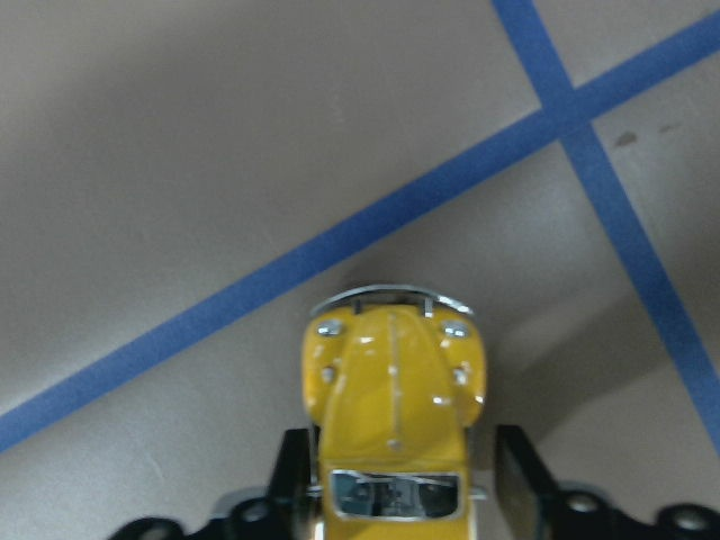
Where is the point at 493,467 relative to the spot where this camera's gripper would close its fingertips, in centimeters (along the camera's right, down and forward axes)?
(2.9, 0.5, 0.7)

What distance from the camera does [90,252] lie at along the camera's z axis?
161 millimetres

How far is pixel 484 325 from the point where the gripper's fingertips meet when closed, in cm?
4.8

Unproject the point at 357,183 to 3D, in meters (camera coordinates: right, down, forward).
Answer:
(-0.002, -0.026, 0.157)

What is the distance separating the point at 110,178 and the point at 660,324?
17.5 centimetres

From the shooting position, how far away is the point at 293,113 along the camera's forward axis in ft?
0.507

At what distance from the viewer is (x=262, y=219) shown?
159 millimetres

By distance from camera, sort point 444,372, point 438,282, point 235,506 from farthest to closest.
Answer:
point 438,282
point 444,372
point 235,506

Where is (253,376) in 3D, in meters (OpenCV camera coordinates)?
(-0.035, 0.034, 0.165)

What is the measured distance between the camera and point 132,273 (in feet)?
0.530

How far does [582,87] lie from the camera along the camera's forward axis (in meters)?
0.152

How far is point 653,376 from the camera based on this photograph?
0.534 feet

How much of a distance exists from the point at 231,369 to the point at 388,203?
72 millimetres

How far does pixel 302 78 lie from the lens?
0.153 m

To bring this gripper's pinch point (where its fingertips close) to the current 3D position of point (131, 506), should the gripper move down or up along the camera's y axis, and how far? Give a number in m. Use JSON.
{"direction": "down", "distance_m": 0.020}

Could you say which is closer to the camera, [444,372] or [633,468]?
[444,372]

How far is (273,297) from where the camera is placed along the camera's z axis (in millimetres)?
162

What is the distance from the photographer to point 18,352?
0.543 feet

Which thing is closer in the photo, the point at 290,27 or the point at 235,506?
the point at 235,506

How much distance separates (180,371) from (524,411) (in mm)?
110

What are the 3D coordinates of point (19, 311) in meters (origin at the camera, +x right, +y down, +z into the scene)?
(-0.109, 0.013, 0.164)

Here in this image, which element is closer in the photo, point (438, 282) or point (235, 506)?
point (235, 506)

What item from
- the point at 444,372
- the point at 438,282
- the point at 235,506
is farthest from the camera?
the point at 438,282

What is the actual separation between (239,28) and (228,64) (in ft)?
0.035

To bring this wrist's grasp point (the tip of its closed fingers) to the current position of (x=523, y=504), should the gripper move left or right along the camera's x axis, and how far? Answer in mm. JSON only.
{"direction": "right", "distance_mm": 27}

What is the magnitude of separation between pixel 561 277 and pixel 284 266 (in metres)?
0.085

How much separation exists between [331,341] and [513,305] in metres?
0.058
